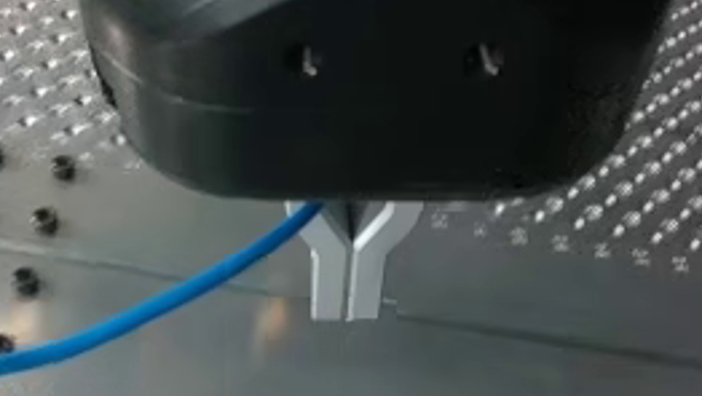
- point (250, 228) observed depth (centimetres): 35
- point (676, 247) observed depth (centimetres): 41
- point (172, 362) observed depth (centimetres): 29
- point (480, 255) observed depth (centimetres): 37
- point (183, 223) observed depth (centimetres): 34
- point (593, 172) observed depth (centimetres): 43
